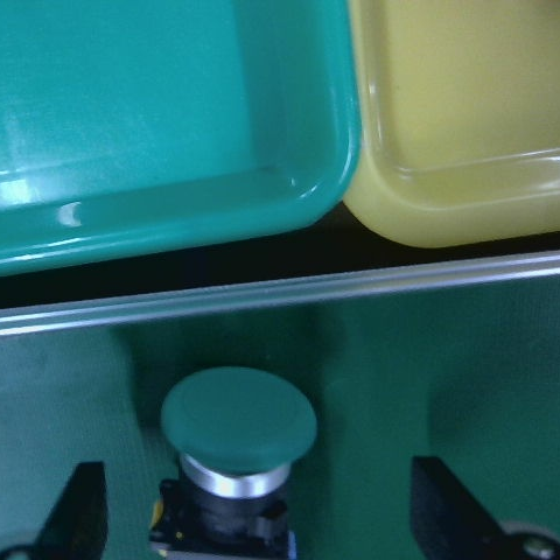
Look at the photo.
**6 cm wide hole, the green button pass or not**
yes

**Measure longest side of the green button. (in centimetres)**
4.3 cm

